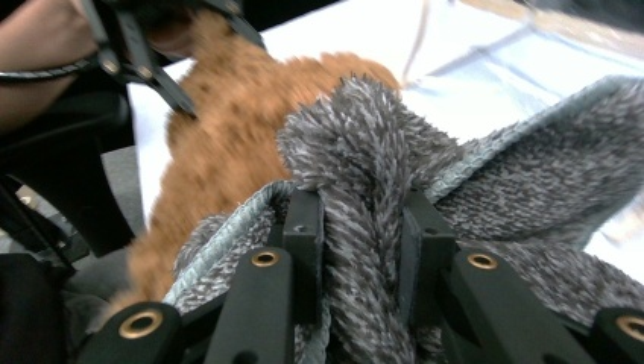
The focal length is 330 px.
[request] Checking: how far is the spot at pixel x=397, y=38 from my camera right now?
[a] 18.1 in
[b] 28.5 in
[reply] a
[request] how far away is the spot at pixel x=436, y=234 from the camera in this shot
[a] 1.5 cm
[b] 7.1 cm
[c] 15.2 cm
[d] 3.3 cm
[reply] b
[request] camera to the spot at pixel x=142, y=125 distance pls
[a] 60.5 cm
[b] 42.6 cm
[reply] b
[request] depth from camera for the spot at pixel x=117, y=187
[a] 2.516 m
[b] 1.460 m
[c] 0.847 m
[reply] b
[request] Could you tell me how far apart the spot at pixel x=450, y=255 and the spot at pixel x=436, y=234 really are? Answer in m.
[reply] 0.006 m
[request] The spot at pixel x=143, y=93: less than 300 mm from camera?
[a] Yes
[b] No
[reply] b
